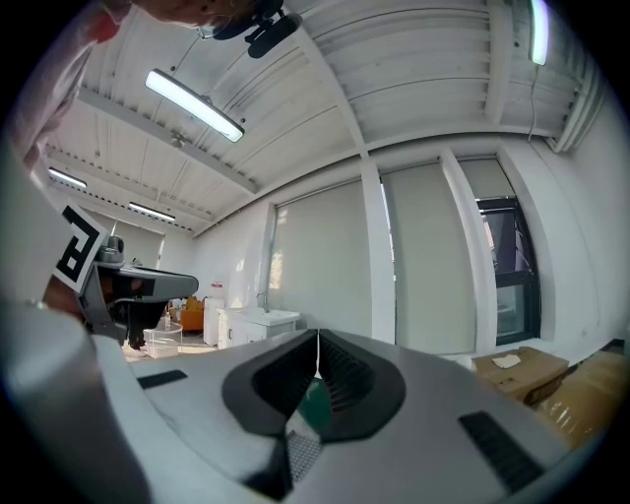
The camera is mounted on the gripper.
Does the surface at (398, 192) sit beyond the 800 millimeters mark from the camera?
Yes
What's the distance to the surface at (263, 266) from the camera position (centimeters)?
220.5 centimeters
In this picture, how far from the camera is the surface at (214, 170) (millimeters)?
1813 millimeters
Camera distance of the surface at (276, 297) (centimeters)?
208.8 centimeters
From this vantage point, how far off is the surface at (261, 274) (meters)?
2.163 meters
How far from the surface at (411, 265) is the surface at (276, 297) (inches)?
70.1 inches
